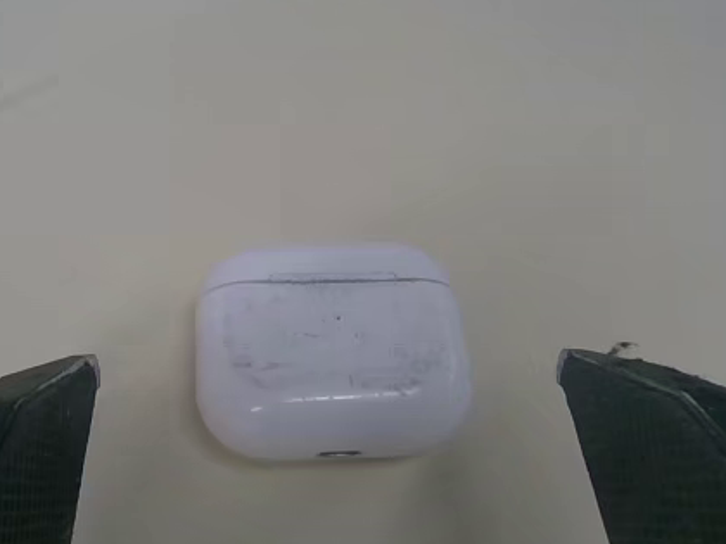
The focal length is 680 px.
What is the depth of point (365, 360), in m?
0.119
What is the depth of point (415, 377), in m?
0.119
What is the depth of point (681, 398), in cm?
7.4
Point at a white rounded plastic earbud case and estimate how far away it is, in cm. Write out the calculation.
Pixel: (334, 347)
Edges: (196, 357), (466, 348)
Size in the image = sqrt((466 - 196)**2 + (357 - 348)**2) = 270 px
Real size ~ 4.9 cm
Depth = focal length * real size / size in the image = 680 * 4.9 / 270 = 12.3 cm
